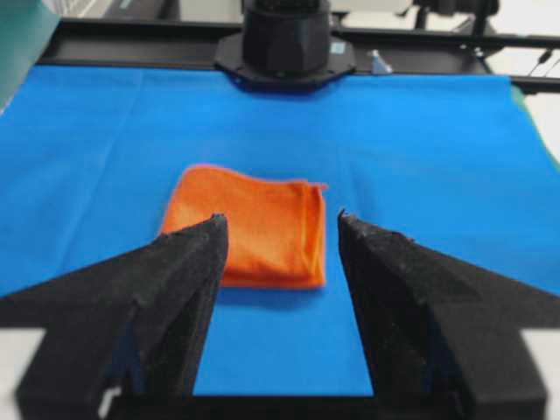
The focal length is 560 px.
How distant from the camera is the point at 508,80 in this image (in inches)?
31.06

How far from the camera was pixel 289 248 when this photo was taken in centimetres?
48.8

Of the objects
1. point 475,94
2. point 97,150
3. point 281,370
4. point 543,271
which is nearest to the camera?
point 281,370

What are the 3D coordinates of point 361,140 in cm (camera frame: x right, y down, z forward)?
(11.1, -8.0, 67.2)

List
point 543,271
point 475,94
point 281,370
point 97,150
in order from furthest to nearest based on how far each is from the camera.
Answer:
point 475,94
point 97,150
point 543,271
point 281,370

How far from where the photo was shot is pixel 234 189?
1.828ft

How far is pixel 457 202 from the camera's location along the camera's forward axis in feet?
1.901

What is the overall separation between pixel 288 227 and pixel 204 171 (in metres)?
0.112

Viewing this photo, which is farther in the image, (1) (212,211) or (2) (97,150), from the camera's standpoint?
(2) (97,150)

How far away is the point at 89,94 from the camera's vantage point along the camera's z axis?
2.454 ft

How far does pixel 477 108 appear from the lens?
740 mm

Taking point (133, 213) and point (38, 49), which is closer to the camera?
point (133, 213)

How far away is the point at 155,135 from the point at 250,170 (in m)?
0.136

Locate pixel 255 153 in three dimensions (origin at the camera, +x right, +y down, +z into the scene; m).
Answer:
(-0.017, -0.061, 0.644)

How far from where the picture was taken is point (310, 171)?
2.028 feet

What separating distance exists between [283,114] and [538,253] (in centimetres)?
34.6

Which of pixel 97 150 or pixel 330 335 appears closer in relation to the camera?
pixel 330 335

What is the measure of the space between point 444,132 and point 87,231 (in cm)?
43.8

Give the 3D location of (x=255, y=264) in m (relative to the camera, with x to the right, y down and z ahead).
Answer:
(-0.013, 0.049, 0.468)

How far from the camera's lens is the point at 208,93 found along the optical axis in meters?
0.757

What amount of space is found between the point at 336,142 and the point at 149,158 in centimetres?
22.1

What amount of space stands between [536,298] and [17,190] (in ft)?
1.908

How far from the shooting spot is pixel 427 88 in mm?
779
